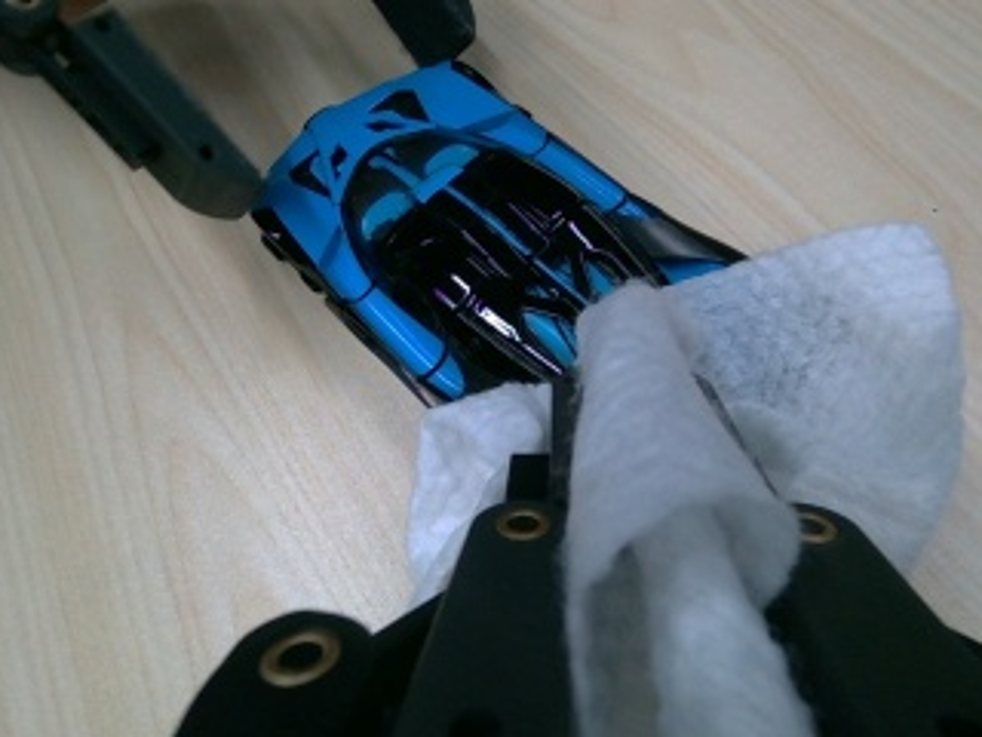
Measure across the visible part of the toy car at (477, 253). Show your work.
Actual size: about 6.5 cm
Endpoints: (397, 370), (556, 140)
Size in pixels = sqrt((556 - 397)^2 + (370 - 140)^2) = 280 px
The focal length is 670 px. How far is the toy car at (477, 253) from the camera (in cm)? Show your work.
Depth = focal length * actual size / size in pixels = 670 * 6.5 / 280 = 15.6 cm
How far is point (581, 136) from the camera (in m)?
0.189
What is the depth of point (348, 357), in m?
0.163
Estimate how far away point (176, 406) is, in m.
0.161
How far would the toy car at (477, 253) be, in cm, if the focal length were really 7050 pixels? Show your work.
Depth = focal length * actual size / size in pixels = 7050 * 6.5 / 280 = 163.7 cm
